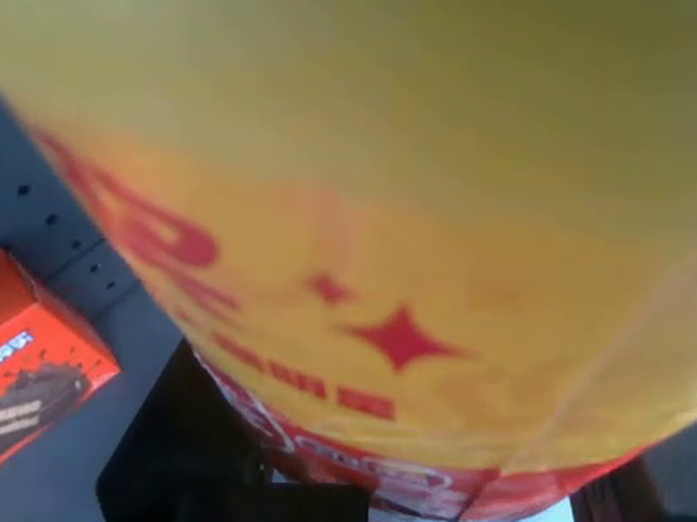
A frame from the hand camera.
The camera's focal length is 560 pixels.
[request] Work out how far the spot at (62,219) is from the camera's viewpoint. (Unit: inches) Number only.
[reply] 11
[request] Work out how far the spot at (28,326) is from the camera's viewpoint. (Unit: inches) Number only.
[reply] 10
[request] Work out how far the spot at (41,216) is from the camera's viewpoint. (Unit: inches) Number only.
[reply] 11
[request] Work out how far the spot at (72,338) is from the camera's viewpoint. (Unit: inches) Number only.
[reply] 11
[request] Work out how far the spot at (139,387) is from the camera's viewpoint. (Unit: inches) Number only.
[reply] 13
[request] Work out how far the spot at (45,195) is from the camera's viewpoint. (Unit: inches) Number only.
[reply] 10
